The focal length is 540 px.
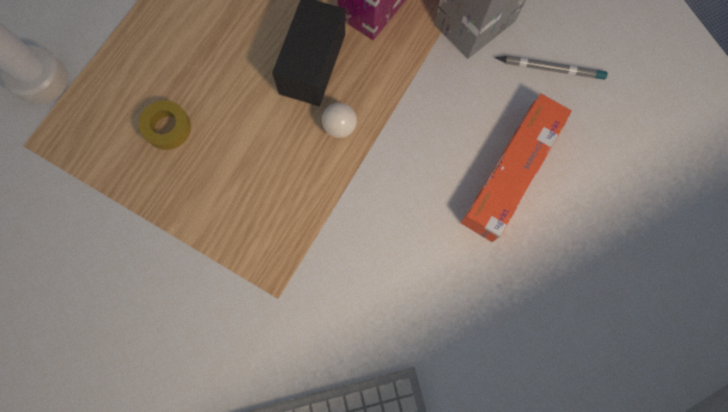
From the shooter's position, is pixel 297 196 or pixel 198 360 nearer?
pixel 198 360

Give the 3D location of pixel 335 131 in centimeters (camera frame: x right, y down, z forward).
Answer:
(-3.5, -9.0, 65.0)

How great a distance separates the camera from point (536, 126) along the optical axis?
0.647 metres

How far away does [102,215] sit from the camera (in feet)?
2.143

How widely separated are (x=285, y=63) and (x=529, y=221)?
0.352 meters

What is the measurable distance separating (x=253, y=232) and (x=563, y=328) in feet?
1.259

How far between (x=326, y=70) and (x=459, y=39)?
0.179m

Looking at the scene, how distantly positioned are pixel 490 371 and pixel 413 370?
91 millimetres

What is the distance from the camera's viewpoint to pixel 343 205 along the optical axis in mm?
661

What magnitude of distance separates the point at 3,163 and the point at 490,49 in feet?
2.091

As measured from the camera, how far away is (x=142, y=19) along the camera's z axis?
71.7 cm

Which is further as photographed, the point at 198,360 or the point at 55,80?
the point at 55,80

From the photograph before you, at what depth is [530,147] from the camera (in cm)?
64.0

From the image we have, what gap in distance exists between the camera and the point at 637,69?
0.714 meters

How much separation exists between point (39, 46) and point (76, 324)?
1.134 ft

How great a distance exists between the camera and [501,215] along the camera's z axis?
0.619 m

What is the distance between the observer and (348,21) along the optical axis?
712 mm

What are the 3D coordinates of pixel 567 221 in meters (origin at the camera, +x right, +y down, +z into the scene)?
(0.251, 0.018, 0.662)

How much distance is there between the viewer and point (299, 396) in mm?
606

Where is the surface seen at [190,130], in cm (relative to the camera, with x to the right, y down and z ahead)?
(-21.9, -9.5, 67.8)
